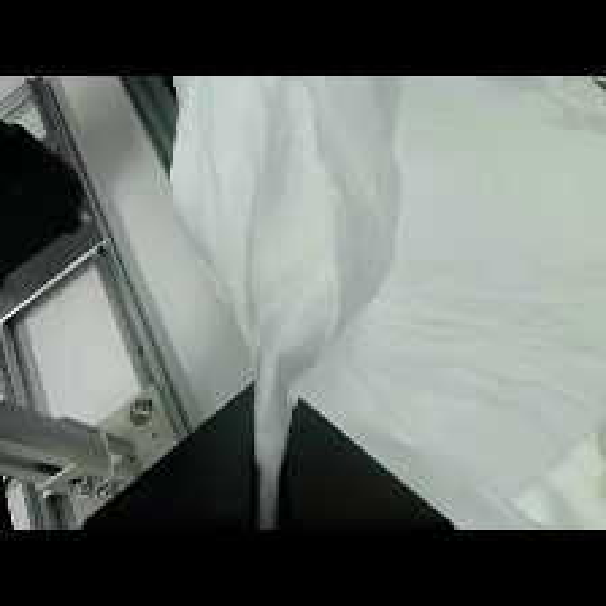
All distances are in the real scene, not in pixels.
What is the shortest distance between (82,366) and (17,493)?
0.120 m

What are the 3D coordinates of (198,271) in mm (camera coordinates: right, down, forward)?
(-57, -56, 546)

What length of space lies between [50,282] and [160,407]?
193 mm

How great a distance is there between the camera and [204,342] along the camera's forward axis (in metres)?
0.516

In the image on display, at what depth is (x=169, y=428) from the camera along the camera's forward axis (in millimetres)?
487

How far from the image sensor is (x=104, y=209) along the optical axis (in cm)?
62.6

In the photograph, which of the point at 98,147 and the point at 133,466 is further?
the point at 98,147

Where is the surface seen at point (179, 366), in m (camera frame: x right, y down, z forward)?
(-0.069, 0.026, 0.516)

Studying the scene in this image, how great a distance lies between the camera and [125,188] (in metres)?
0.628

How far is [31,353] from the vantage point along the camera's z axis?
23.47 inches

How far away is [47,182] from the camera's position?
584 mm

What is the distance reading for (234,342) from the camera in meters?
0.503

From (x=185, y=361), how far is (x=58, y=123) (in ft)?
1.192

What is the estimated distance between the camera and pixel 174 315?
54.0 centimetres

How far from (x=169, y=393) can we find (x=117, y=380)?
6.0cm

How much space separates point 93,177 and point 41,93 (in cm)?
17.5

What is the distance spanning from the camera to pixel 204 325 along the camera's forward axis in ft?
1.715

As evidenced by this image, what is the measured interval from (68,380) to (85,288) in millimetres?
93

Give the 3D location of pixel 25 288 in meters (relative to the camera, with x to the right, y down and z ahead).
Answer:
(-0.232, -0.047, 0.607)
